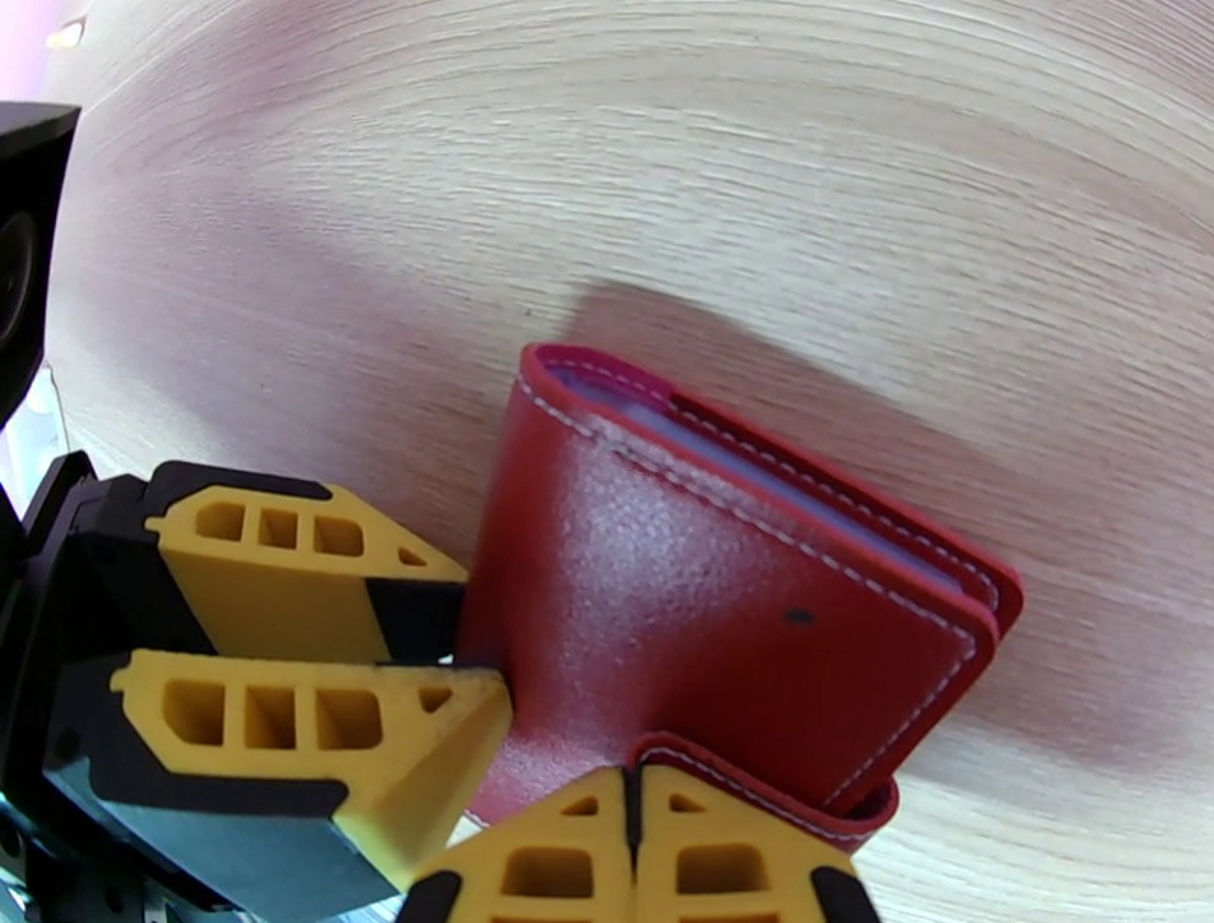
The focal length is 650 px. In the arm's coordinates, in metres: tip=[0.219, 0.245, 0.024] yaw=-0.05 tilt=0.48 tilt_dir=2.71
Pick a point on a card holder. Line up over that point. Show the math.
Card holder: at (713, 607)
Spot straight below the gripper: (689, 724)
Gap right in the image ≈ 0.009 m
Gap up in the image ≈ 0.036 m
Image right, in the arm's axes = (cos(yaw), sin(yaw)) = (cos(-0.05), sin(-0.05)) = (0.999, -0.050)
Image up, in the arm's axes = (-sin(yaw), cos(yaw)) = (0.050, 0.999)
Move = gap right * image right + gap up * image up = 0.009 * (0.999, -0.050) + 0.036 * (0.050, 0.999) = (0.011, 0.036) m
Target = tip + move = (0.219, 0.245) + (0.011, 0.036) = (0.230, 0.281) m
Length of the move = sqrt(0.011^2 + 0.036^2) = 0.038 m
Lined up already (within 0.02 m)? 0.038 >= 0.02, so no
